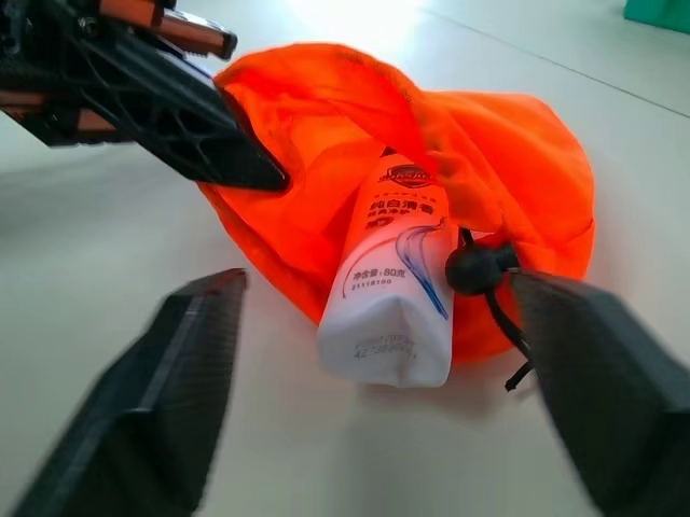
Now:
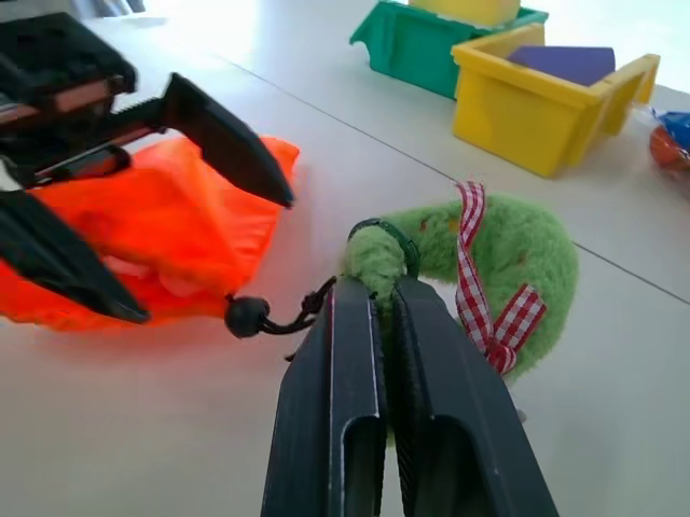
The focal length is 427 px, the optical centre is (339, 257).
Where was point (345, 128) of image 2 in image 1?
[616, 88]
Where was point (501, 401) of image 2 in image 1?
on the gripper
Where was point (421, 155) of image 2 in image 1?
out of view
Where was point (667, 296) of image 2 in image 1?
out of view
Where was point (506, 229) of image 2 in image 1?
out of view
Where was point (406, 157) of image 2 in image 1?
out of view
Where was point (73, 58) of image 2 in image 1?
out of view
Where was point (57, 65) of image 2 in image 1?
out of view
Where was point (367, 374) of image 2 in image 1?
on the gripper
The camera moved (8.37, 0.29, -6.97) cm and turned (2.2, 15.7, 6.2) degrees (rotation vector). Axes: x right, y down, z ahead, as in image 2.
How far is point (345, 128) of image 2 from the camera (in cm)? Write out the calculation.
Same point in image 1: (616, 88)
Lens distortion: small
Corrected for the turn = (616, 88) rotated by (-2.2, -15.7, -6.2) degrees = (454, 106)
Disparity in x = 454 - 345 = 109 px
Pixels from centre = 454 - 339 = 115 px
Depth = (focal length * move right - pixels from centre * move ahead) / disparity = (427 * 8.37 - 115 * (-6.97)) / 109 = (3573.99 - (-801.55)) / 109 = 4375.54 / 109 = 40.1 cm
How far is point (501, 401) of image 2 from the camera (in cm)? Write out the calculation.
Same point in image 1: it moves with the camera, so can't triangulate
Estimated depth ≈ 6.2 cm
